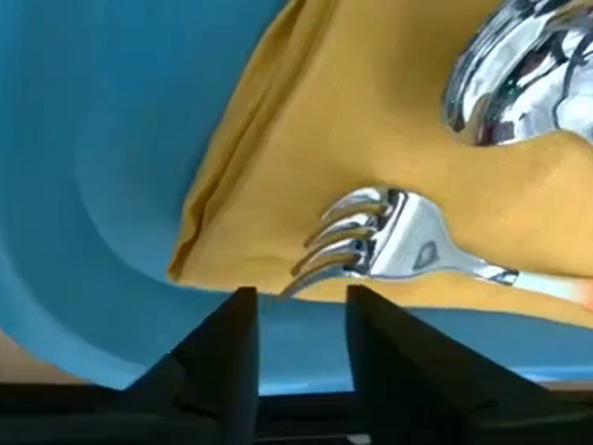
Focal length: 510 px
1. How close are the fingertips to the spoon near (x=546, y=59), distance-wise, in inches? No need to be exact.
That's about 3 inches.
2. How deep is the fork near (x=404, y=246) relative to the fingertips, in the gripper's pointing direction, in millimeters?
Around 16 millimeters to go.
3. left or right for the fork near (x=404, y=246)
Should be right.
